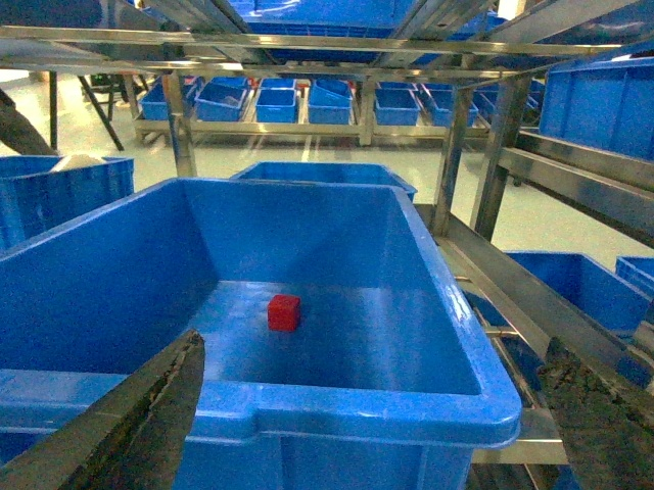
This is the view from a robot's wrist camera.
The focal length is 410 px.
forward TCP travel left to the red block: 34.6 cm
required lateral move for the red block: Left
